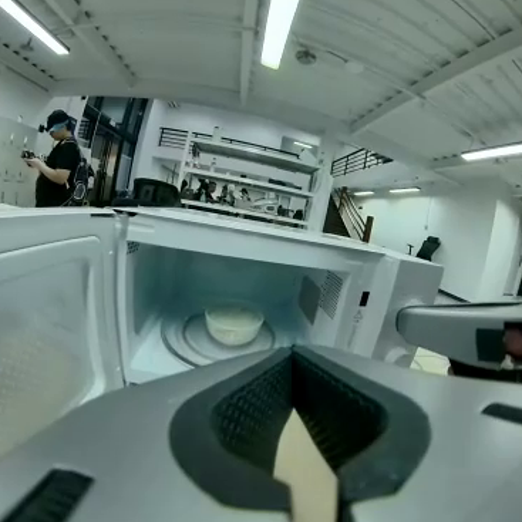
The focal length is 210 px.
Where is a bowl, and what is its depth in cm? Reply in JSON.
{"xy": [232, 325], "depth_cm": 32.9}
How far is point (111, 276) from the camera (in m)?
0.198
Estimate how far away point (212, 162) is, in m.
2.809
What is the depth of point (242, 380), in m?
0.071
